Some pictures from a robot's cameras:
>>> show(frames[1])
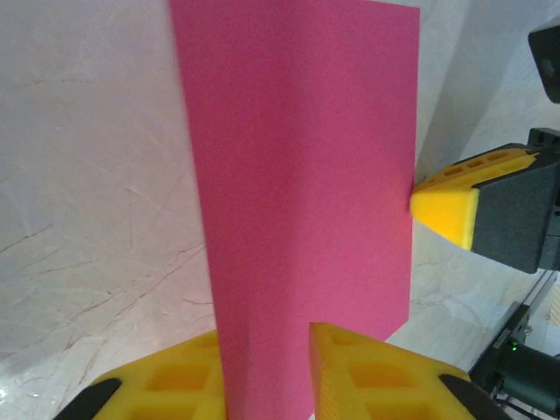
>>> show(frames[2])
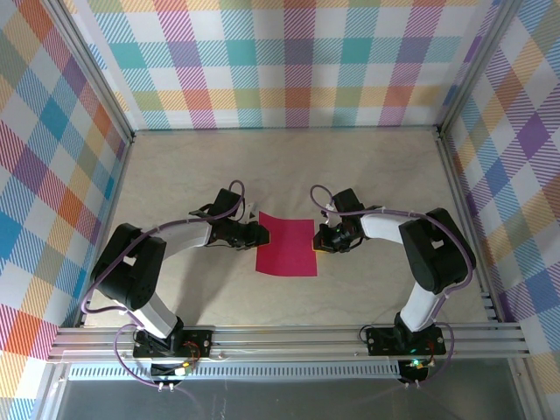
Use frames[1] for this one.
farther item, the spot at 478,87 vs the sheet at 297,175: The spot at 478,87.
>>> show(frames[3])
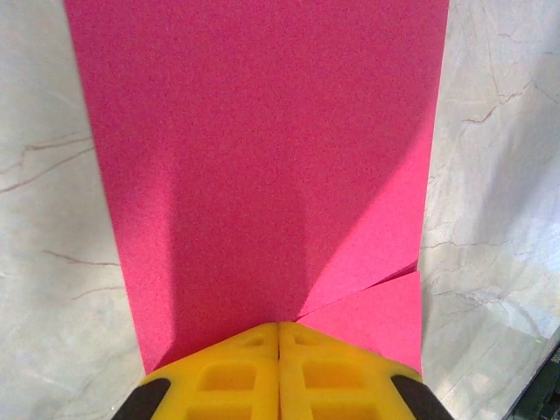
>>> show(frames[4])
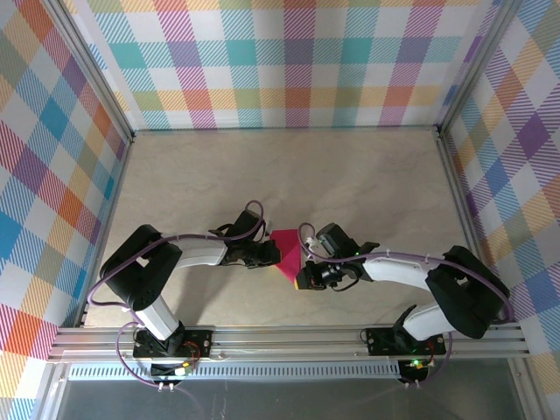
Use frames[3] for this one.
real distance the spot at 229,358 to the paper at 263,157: 4.4 centimeters.
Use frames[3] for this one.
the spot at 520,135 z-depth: 17.2 centimeters.
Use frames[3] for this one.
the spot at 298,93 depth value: 8.1 centimeters.
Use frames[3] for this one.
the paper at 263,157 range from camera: 7.8 centimeters.
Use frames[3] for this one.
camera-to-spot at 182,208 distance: 6.9 centimeters.
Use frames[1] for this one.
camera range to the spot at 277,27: 11.7 centimeters.
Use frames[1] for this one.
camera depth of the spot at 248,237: 12.5 centimeters.
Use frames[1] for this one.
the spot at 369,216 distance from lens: 17.6 centimeters.
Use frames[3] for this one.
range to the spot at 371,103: 9.7 centimeters.
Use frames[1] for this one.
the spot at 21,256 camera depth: 8.3 centimeters.
